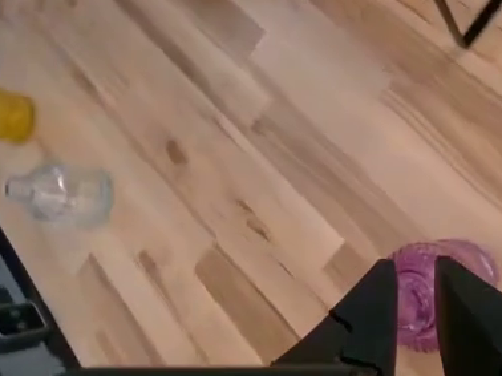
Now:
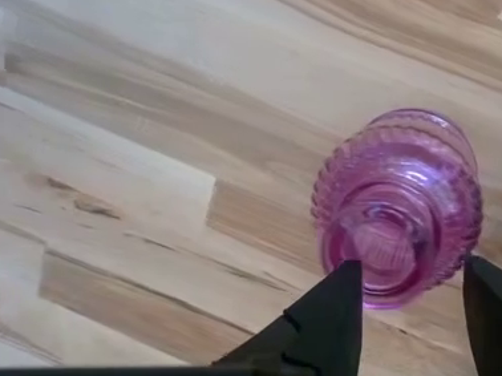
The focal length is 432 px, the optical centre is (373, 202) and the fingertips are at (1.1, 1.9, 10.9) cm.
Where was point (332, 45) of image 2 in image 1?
[455, 186]
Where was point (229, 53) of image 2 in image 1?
[387, 166]
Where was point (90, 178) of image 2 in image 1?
[265, 209]
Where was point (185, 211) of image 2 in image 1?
[312, 253]
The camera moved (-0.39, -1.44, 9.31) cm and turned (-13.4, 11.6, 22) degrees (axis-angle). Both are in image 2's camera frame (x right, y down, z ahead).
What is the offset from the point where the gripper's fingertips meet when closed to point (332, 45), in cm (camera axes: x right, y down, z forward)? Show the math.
In image 1: (455, 186)
Lens distortion: small
Without the rotation = (455, 186) rotated by (13.4, -11.6, -22) degrees = (338, 71)
Parallax in y = 71 − 45 = 26 px
Pixels from centre = 71 − 202 = -131 px
Depth = (focal length × move down − pixels from centre × move ahead) ÷ parallax = (432 × (-1.44) − (-131) × 9.31) ÷ 26 = (-622.08 − (-1219.61)) ÷ 26 = 597.53 ÷ 26 = 23.0 cm
Right of the camera = (x − centre x) × depth ÷ focal length = (332 − 373) × 23.0 ÷ 432 = -2.2 cm
Down from the camera = (y − centre y) × depth ÷ focal length = (45 − 202) × 23.0 ÷ 432 = -8.4 cm
From the fingertips = (right, down, depth) − fingertips = (-2.2, -8.4, 23.0) − (1.1, 1.9, 10.9) = (-3.3, -10.3, 12.1) cm
If I closed now, would that point be between the fingertips? no
